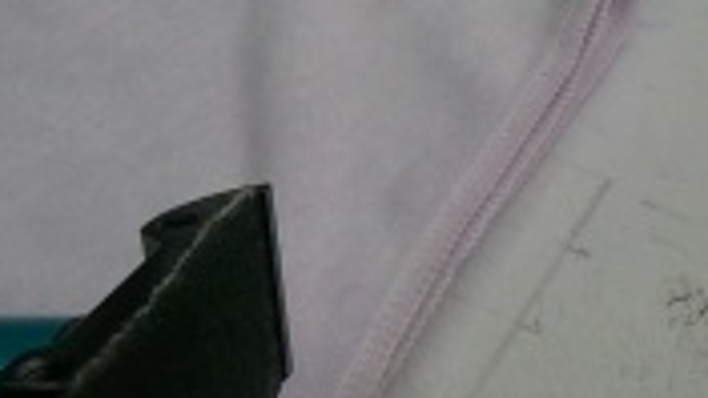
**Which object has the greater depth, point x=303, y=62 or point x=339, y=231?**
Point x=303, y=62.

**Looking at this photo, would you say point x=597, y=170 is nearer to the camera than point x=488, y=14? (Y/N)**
Y.

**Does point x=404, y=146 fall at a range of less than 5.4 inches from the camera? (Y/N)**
N.

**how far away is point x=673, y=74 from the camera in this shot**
9.1 inches.

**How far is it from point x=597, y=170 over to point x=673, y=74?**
1.7 inches.

